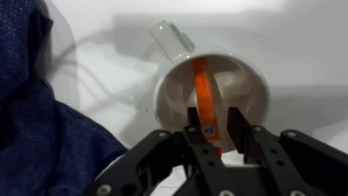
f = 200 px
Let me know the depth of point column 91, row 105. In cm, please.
About 28.2 centimetres.
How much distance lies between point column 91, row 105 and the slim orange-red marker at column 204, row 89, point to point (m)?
About 0.171 metres.
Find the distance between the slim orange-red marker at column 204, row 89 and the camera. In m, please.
About 0.196 metres.
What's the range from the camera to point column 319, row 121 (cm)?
About 26.0 centimetres.
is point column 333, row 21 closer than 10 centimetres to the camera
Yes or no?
No.
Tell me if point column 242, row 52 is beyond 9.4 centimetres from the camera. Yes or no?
Yes.
